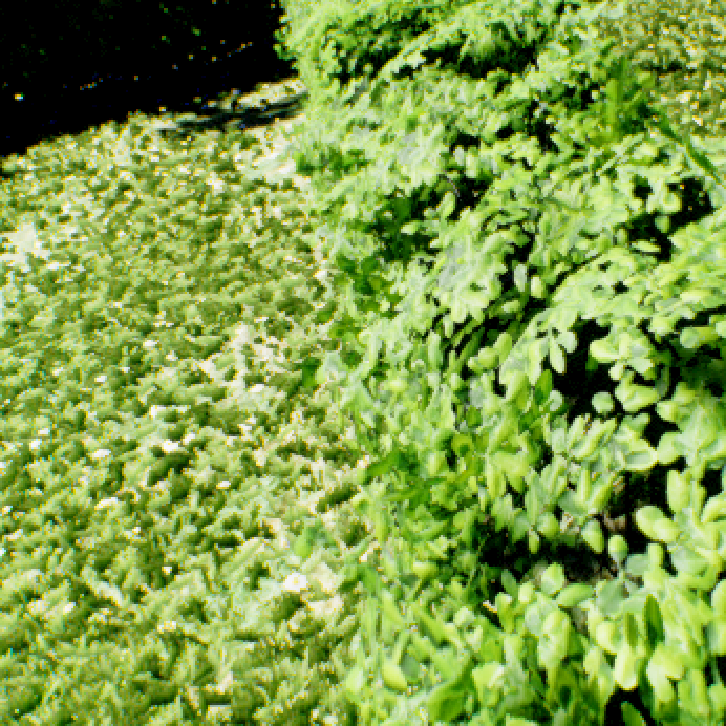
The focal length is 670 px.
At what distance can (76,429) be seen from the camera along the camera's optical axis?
3.73 meters

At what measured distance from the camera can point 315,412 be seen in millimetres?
3258

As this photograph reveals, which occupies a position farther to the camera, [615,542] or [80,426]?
[80,426]

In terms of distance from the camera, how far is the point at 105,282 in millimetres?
5044

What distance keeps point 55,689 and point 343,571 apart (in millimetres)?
1267

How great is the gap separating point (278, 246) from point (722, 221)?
3.62 meters

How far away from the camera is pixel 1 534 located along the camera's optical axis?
326cm

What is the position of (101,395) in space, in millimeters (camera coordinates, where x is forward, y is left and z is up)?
(3855, 1316, -167)

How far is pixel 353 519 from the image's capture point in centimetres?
262

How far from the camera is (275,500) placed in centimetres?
294

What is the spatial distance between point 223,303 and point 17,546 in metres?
1.78

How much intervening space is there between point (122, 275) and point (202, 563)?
9.38 ft

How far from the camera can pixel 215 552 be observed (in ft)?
8.91

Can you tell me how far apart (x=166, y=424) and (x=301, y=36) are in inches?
79.0

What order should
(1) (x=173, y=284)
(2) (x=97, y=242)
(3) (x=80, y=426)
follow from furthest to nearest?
(2) (x=97, y=242) → (1) (x=173, y=284) → (3) (x=80, y=426)

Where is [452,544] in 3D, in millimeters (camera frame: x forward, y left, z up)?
(1162, -163, -315)

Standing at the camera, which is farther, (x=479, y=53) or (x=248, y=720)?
(x=479, y=53)

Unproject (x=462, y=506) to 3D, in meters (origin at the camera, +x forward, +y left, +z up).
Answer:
(1.24, -0.19, -0.27)

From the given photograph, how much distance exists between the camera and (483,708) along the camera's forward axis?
2.21ft

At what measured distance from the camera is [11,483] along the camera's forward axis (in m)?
3.52

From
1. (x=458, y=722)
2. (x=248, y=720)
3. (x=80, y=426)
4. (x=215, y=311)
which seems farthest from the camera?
(x=215, y=311)

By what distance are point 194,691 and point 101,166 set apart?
248 inches
